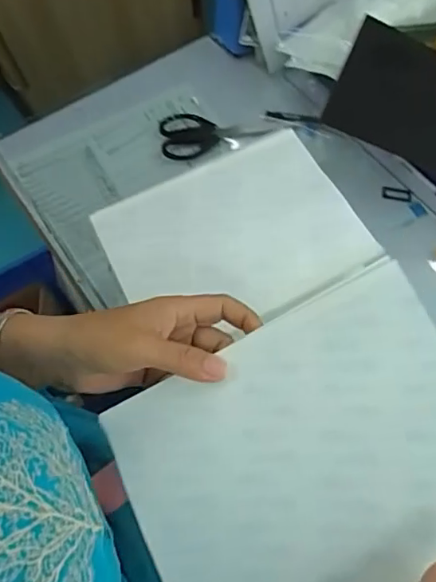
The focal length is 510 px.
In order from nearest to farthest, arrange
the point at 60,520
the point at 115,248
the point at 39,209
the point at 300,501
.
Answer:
1. the point at 60,520
2. the point at 300,501
3. the point at 115,248
4. the point at 39,209

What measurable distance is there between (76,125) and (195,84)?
183 millimetres

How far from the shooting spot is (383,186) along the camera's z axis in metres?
0.660

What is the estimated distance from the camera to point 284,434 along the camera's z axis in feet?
1.096

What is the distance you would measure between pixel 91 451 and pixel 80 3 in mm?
1403

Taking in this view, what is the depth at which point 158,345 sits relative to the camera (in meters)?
0.342

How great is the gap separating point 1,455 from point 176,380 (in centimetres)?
11.3

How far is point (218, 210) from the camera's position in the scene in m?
0.486

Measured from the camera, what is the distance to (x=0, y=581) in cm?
25.5

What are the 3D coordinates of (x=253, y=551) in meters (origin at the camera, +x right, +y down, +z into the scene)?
(0.025, 0.159, 0.334)

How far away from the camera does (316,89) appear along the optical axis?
65.4cm

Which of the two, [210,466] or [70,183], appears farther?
[70,183]

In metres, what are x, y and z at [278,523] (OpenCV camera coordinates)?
(0.040, 0.142, 0.331)

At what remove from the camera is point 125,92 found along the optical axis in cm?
73.5

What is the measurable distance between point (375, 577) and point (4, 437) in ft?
0.738

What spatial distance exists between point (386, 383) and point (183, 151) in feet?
1.549

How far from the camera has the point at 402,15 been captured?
0.625m

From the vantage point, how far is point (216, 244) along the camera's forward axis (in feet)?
1.577

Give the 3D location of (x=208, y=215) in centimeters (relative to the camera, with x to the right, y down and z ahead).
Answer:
(-0.7, -7.5, 48.7)

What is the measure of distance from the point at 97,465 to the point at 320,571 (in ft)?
0.627

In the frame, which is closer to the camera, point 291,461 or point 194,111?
point 291,461

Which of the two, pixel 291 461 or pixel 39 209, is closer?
pixel 291 461

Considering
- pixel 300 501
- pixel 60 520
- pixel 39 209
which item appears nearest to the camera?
pixel 60 520
